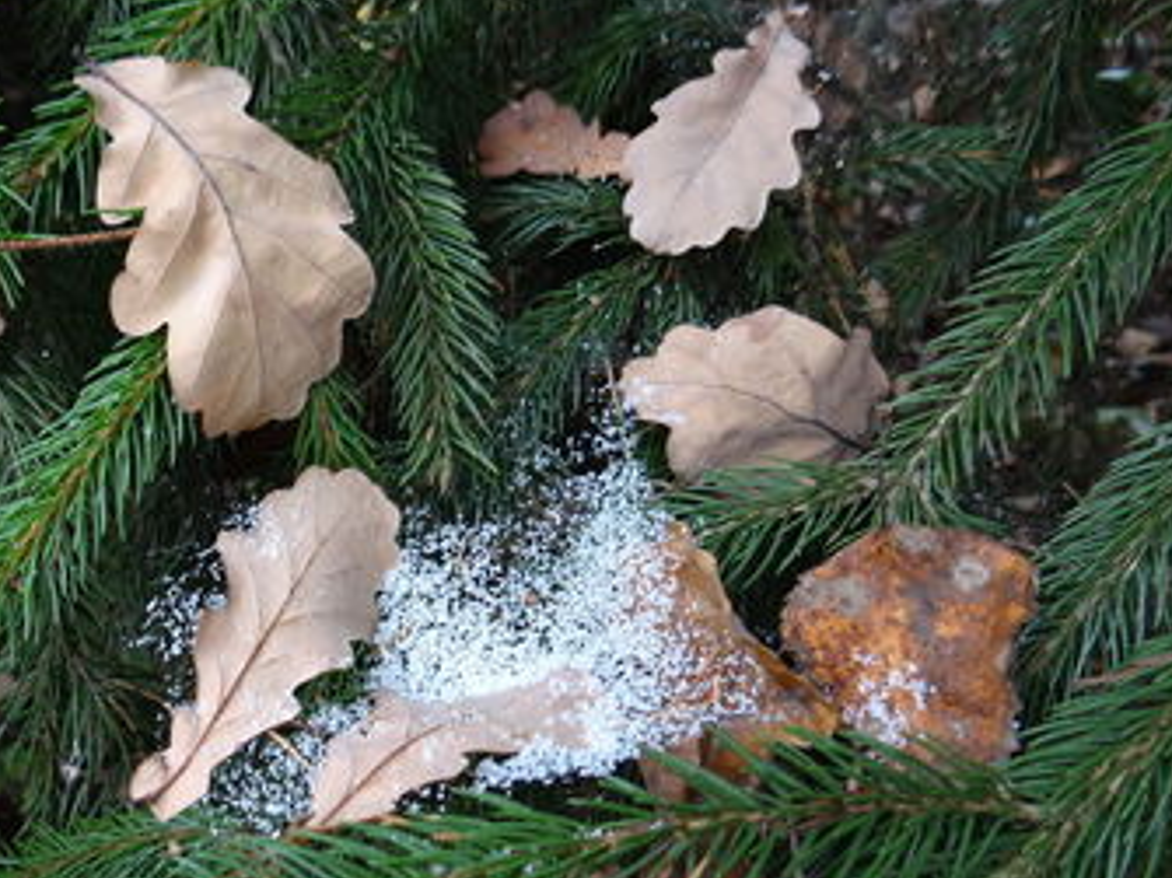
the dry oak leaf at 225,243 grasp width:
5.7 centimetres
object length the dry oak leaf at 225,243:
9.0 centimetres
